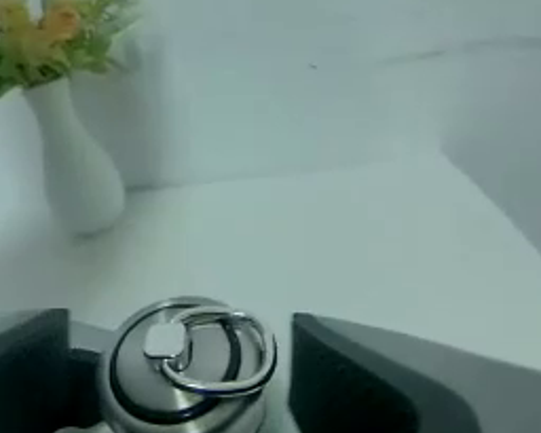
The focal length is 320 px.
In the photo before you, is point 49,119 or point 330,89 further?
point 330,89

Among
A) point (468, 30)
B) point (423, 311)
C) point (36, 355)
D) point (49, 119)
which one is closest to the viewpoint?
point (36, 355)

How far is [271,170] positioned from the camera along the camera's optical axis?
446 mm

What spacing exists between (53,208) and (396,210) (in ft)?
1.34

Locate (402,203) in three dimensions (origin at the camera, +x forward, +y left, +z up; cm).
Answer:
(36.2, -14.8, 1.2)

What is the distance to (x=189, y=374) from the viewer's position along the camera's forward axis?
90 millimetres

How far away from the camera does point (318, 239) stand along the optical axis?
0.33 meters

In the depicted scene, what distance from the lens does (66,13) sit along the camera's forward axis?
22.3cm

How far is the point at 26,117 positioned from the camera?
38.3cm

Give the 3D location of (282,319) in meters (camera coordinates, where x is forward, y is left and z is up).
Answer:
(0.256, -0.011, -0.082)

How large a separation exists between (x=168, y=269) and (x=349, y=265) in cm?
17.6

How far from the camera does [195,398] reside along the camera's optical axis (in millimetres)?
86

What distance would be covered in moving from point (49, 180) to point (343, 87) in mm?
385

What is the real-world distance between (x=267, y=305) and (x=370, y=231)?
0.13 metres

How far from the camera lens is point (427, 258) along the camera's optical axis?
11.42 inches

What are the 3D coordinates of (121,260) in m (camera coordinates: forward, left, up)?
(0.333, 0.164, -0.054)

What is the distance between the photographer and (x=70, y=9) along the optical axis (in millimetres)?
226

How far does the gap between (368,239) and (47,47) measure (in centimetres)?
37.6

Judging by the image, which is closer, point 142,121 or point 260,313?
point 260,313

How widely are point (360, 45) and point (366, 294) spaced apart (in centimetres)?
27.8

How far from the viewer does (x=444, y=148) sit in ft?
1.42

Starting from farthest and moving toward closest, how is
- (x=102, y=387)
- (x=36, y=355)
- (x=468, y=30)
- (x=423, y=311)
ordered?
(x=468, y=30)
(x=423, y=311)
(x=102, y=387)
(x=36, y=355)

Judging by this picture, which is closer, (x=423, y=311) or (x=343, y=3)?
(x=423, y=311)
